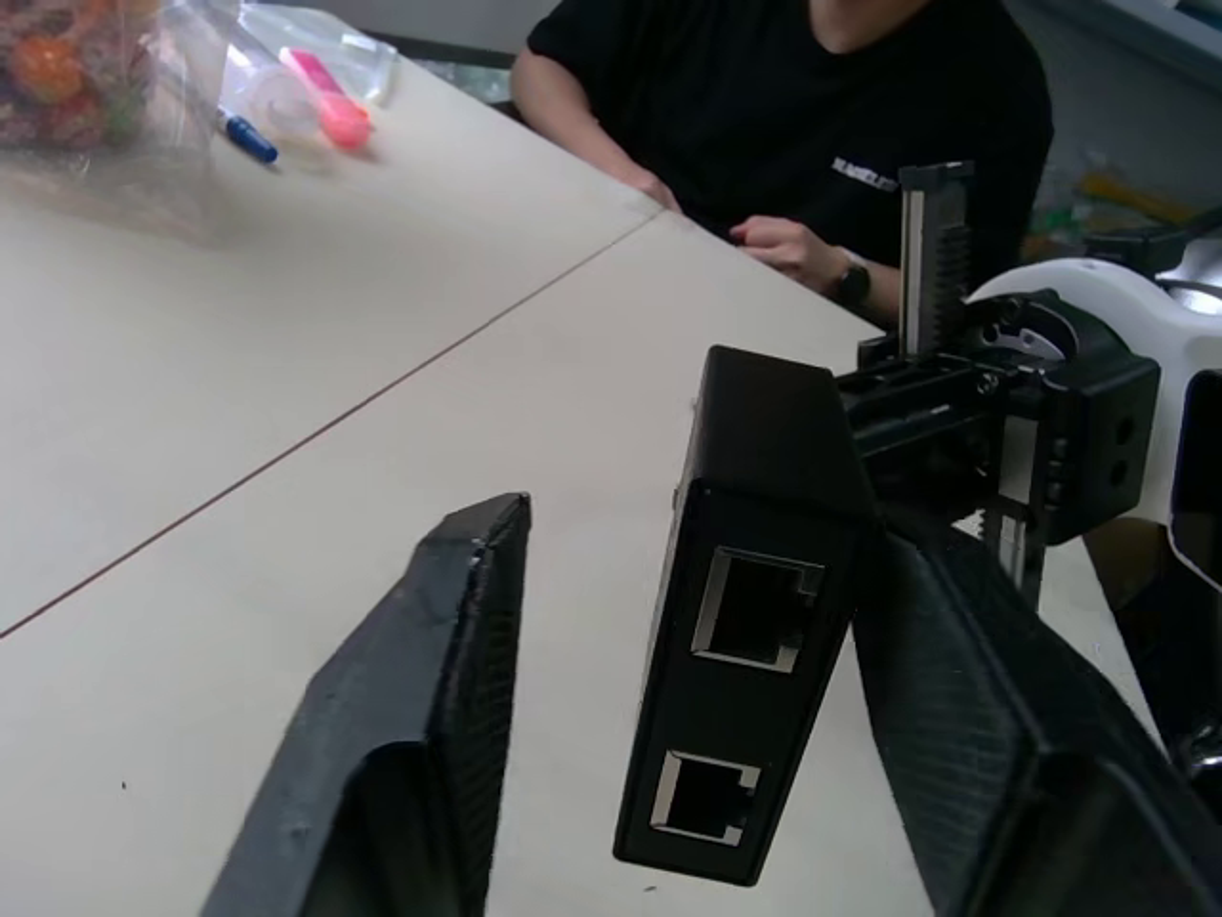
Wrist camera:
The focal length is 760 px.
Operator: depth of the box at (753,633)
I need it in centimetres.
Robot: 8.9cm
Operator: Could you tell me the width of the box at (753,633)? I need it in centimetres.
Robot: 2.2cm
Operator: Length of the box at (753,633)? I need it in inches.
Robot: 3.0in
